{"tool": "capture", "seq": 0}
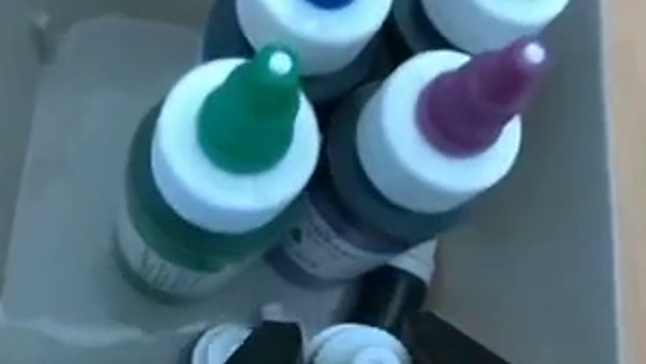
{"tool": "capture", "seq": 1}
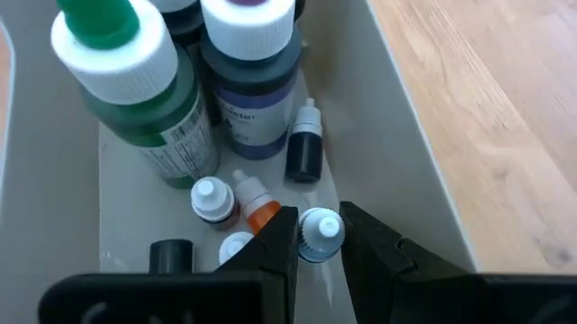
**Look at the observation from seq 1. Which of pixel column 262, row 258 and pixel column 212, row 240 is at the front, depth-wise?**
pixel column 262, row 258

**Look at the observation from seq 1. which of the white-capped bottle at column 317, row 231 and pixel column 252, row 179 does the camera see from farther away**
pixel column 252, row 179

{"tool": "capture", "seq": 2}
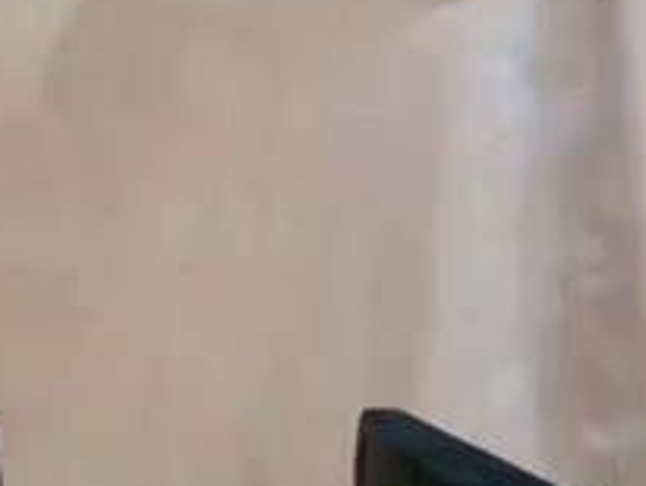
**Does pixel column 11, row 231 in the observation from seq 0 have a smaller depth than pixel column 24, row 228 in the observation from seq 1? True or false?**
false

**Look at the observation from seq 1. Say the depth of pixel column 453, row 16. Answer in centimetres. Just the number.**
22.8

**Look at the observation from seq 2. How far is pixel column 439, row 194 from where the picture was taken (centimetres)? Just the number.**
23.6

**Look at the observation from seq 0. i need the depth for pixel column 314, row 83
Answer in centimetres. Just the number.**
13.7

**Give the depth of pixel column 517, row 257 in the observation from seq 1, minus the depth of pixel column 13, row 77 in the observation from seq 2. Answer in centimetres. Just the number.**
-5.8

